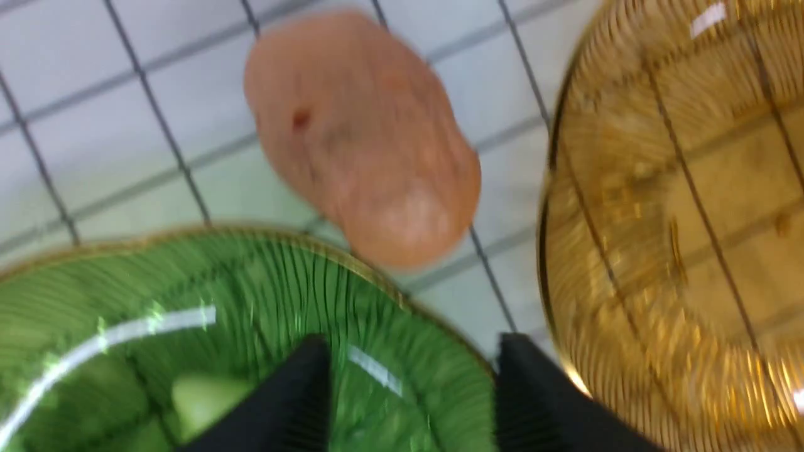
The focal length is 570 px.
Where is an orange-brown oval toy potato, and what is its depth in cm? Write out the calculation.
Position in the image: (367, 148)
Edges: (267, 32), (464, 232)
Size in pixels = √((464 − 267)² + (232 − 32)²) = 281 px
Physical size ≈ 8.7 cm
Distance from the camera = focal length × physical size / size in pixels = 570 × 8.7 / 281 = 17.6 cm
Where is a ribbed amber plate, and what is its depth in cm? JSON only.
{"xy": [671, 233], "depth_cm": 24.2}
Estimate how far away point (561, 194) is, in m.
0.230
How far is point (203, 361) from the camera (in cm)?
21.6
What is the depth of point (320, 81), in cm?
16.6
